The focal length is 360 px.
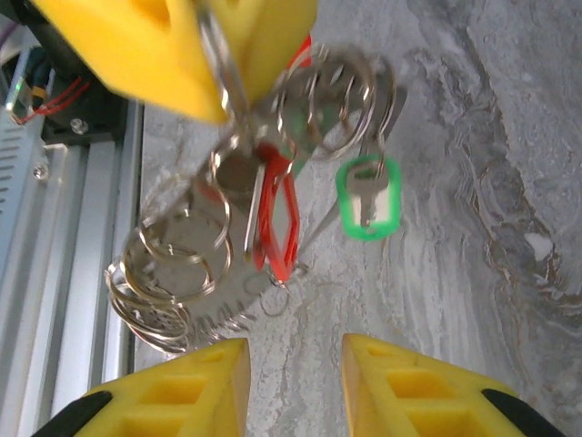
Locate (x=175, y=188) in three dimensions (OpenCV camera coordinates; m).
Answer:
(-0.094, -0.025, 0.288)

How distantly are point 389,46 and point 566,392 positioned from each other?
325 millimetres

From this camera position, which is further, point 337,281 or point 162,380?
point 337,281

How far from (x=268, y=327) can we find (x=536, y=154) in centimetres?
26.0

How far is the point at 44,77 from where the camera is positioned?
0.351 metres

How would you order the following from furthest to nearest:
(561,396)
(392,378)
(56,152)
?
(56,152) > (561,396) > (392,378)

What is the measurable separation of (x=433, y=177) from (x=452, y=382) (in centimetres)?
24.5

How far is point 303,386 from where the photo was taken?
0.218 m

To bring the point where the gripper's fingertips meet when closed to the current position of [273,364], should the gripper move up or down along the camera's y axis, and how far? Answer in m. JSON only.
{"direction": "down", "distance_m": 0.057}

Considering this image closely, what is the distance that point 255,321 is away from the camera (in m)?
0.237

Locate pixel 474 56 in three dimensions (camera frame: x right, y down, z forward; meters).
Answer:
(0.182, -0.162, 0.352)

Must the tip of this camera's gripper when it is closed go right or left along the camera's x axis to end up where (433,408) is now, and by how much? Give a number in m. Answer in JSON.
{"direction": "right", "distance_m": 0.022}

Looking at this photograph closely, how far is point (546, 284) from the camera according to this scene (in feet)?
0.799

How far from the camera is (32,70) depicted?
356mm

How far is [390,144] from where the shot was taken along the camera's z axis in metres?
0.303

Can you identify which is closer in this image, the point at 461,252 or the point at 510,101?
the point at 461,252

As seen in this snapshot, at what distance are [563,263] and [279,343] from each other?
208 mm

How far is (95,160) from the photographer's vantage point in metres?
0.305

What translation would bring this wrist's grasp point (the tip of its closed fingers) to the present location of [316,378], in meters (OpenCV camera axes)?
(0.014, 0.064, 0.126)

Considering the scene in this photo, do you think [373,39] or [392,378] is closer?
[392,378]

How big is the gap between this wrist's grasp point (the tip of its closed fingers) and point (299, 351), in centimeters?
14.3

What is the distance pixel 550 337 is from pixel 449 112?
197 mm

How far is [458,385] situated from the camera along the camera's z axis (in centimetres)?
6.4

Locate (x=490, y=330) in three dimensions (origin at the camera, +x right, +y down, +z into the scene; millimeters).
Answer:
(130, 73, 230)

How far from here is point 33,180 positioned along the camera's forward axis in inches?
11.64

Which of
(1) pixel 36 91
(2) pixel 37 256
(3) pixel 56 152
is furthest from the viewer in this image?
(1) pixel 36 91

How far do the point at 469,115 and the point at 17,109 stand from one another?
0.401 meters
